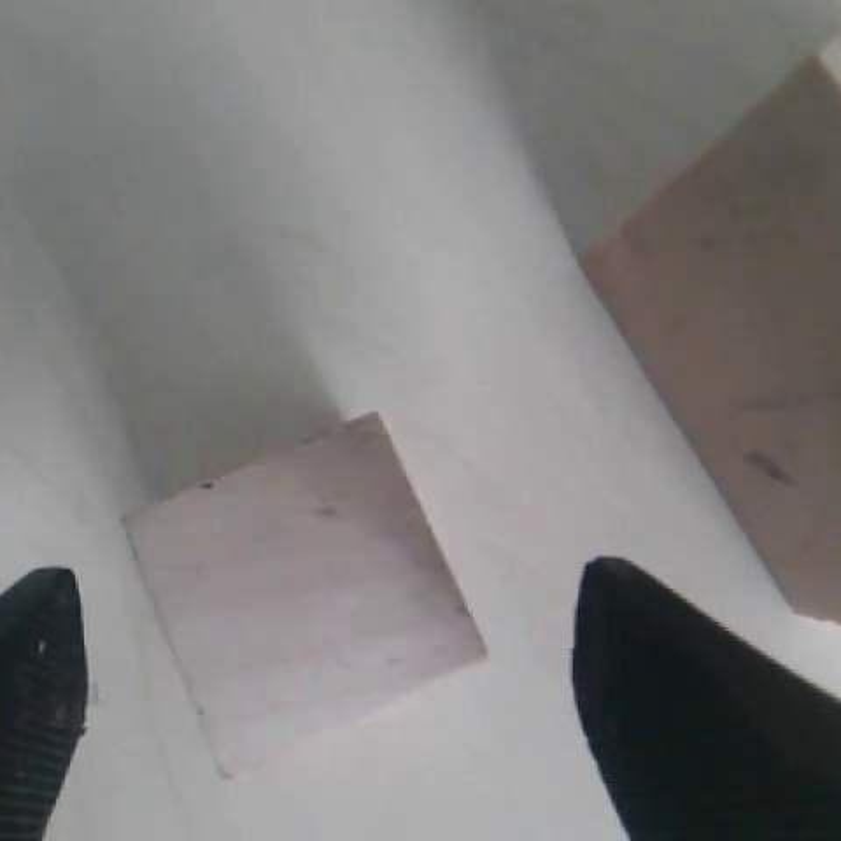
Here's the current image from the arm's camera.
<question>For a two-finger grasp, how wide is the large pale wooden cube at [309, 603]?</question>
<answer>0.040 m.</answer>
